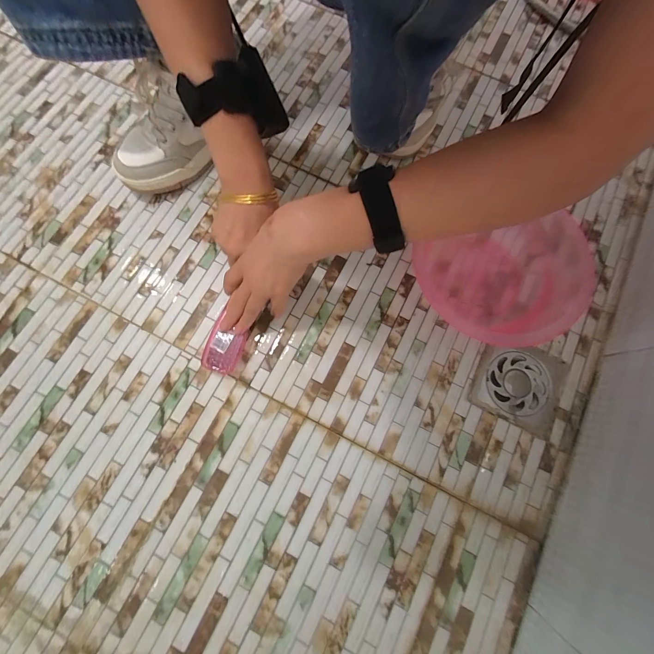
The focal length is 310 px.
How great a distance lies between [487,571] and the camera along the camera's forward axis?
33.2 cm

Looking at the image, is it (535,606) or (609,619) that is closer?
(609,619)

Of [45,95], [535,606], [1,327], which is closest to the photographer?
[535,606]

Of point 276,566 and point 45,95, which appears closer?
point 276,566

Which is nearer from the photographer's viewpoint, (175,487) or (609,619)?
(609,619)

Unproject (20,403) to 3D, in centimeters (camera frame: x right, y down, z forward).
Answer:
(-36.3, 9.0, 36.2)

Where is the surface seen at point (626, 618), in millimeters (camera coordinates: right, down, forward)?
(238, 231, 243)

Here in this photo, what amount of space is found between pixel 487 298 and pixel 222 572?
441mm

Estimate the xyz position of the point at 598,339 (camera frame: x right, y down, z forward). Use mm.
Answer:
(357, 17, 403)

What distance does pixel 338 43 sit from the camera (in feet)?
1.67

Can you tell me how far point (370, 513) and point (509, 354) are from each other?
0.843 ft

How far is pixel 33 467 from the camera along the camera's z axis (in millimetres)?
346

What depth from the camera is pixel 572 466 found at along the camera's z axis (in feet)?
1.15

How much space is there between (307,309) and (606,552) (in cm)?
38.3

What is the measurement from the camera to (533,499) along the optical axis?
351 millimetres

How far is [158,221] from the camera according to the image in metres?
0.42

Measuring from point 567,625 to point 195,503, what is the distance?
383 mm

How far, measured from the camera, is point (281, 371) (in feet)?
1.24

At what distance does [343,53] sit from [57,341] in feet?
1.97

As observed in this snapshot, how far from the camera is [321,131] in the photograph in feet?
1.52

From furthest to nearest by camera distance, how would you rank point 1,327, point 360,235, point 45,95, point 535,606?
point 45,95 > point 1,327 > point 535,606 > point 360,235

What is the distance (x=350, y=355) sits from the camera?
1.264 feet

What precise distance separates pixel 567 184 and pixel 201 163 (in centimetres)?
42.8
